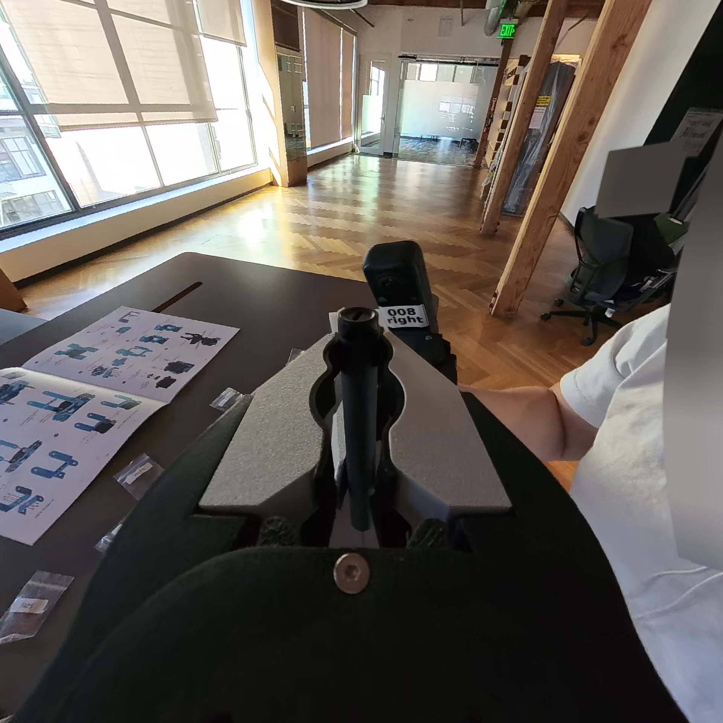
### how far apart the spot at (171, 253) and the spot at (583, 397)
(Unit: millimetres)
The distance of the spot at (171, 253) from the spot at (583, 397) is about 4045 mm.

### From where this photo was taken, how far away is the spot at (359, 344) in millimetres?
The distance from the camera to the spot at (359, 344) comes out to 122 mm.

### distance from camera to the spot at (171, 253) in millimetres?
Measured from the camera, the spot at (171, 253) is 3385 mm away.

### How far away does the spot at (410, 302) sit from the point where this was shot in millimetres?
The distance from the camera to the spot at (410, 302) comes out to 247 mm.

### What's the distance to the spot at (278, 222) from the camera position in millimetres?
The camera sees the spot at (278, 222) at a depth of 4362 mm.

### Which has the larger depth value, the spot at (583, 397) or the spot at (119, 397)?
Between the spot at (583, 397) and the spot at (119, 397), the object deeper in the scene is the spot at (119, 397).

